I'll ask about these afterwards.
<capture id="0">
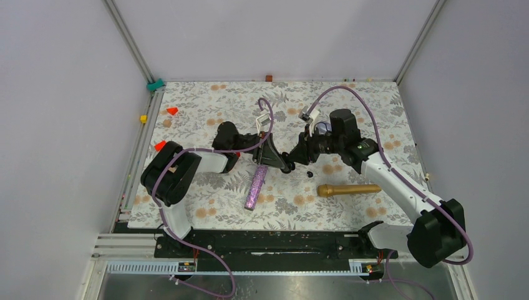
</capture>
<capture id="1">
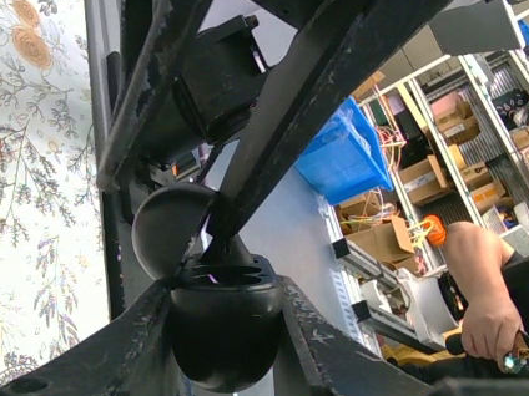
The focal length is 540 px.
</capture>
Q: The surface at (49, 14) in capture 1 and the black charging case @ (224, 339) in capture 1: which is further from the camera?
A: The surface at (49, 14) in capture 1.
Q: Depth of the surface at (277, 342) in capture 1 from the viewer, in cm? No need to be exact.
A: The camera is 11 cm from the surface at (277, 342) in capture 1.
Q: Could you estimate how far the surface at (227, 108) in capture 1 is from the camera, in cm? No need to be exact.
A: I'd say 44 cm.
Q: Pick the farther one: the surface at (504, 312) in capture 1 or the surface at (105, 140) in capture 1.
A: It would be the surface at (504, 312) in capture 1.
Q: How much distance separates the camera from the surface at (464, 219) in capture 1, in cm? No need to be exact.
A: The surface at (464, 219) in capture 1 sits about 406 cm away.
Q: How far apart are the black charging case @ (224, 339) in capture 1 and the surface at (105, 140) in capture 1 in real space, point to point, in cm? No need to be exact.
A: Straight line: 40 cm.
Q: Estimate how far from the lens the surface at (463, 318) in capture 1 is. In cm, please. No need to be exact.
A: It's about 105 cm away.
